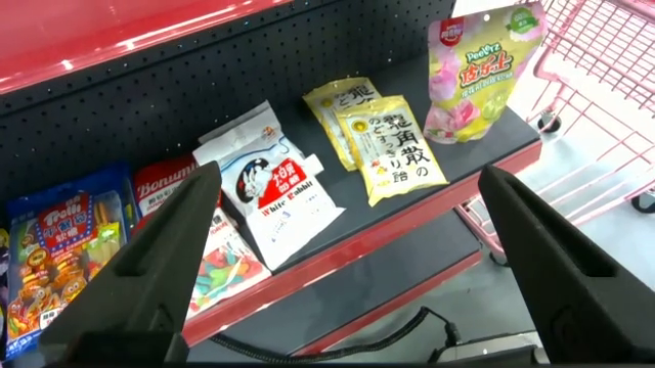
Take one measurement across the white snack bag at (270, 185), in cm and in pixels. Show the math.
Physical size ≈ 20.8 cm
Opposite edges: (232, 129), (308, 242)
Apparent size = √((308 − 232)² + (242 − 129)²) = 136 px
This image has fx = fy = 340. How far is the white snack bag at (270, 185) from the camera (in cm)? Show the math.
Depth = focal length × physical size / apparent size = 340 × 20.8 / 136 = 52.0 cm
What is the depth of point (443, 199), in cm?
54.6
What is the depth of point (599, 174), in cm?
108.5
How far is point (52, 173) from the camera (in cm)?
50.8
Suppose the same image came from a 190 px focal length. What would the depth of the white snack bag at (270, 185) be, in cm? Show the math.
Depth = focal length × physical size / apparent size = 190 × 20.8 / 136 = 29.1 cm
